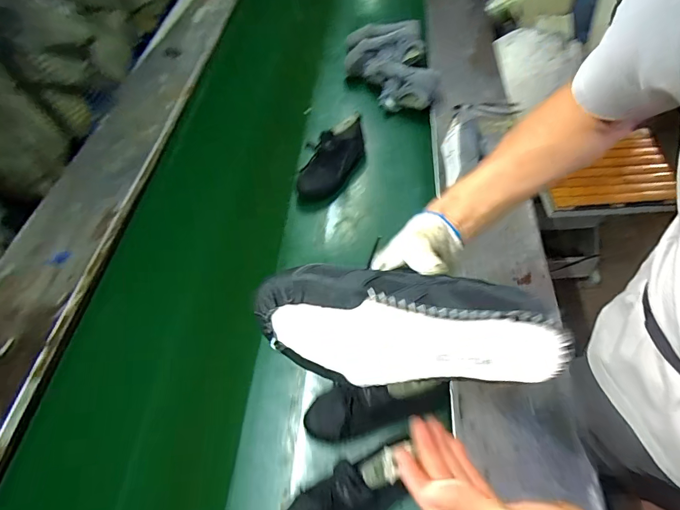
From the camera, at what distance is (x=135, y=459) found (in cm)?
63.4

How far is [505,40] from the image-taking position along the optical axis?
1.183m

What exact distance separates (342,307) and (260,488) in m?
0.543

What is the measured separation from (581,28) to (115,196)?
1.502 meters

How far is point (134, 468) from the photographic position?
632mm

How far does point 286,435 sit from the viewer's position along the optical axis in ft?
2.330

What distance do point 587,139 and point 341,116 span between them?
0.832 m

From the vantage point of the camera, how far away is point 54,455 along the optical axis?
0.581 metres

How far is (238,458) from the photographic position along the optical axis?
710 mm

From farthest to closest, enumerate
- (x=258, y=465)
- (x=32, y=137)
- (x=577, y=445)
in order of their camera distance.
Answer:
1. (x=32, y=137)
2. (x=258, y=465)
3. (x=577, y=445)

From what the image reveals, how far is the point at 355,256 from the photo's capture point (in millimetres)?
960

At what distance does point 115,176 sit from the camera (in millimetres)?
1039

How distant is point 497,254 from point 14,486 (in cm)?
86.3

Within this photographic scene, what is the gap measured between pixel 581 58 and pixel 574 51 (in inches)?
1.17

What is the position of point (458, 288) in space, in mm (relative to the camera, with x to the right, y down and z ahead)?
(103, 29, 322)

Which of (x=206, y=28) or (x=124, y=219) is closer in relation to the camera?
(x=124, y=219)

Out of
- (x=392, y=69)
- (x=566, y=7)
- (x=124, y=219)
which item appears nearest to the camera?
(x=124, y=219)

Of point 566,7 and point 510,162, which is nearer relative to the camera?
point 510,162

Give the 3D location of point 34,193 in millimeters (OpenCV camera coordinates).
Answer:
(-1538, -315, 1994)

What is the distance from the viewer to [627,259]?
1.413 m

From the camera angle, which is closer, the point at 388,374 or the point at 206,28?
the point at 388,374

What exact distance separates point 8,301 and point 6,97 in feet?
2.996

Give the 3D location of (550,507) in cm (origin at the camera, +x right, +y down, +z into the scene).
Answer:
(14.7, 17.5, 26.4)
